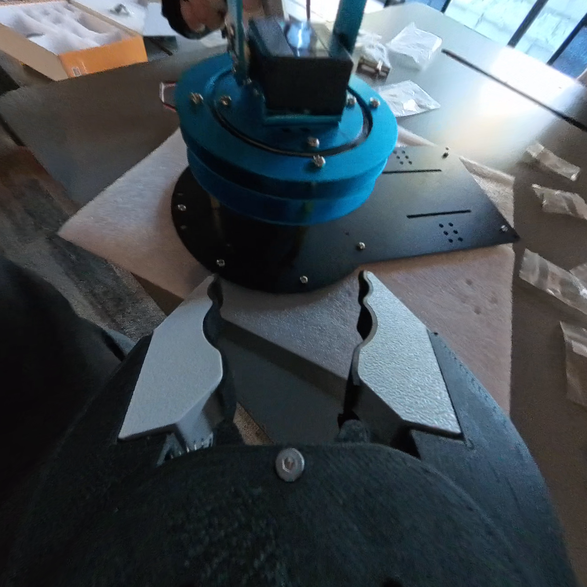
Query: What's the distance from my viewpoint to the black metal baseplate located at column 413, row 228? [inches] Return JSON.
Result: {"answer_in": 8.0}
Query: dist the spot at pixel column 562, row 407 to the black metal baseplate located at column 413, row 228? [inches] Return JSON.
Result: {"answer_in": 6.2}
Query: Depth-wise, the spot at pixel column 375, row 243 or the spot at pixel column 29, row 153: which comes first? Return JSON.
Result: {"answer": "spot at pixel column 375, row 243"}
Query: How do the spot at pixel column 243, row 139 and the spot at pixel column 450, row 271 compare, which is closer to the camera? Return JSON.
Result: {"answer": "spot at pixel column 243, row 139"}
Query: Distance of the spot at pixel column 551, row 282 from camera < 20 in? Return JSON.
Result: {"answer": true}
